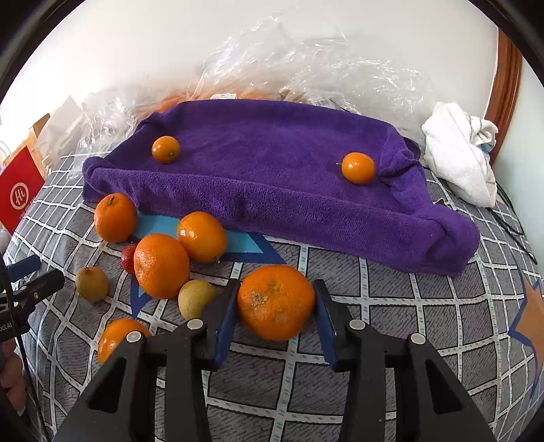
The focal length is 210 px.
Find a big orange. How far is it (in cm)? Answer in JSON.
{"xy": [276, 303], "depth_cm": 9.2}
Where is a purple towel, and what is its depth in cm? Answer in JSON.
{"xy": [272, 190], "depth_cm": 12.9}
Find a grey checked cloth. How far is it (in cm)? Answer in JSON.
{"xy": [425, 323], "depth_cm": 10.5}
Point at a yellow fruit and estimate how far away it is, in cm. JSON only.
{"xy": [196, 298], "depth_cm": 10.1}
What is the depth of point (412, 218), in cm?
11.7
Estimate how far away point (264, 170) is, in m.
0.199
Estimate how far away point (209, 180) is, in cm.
13.6
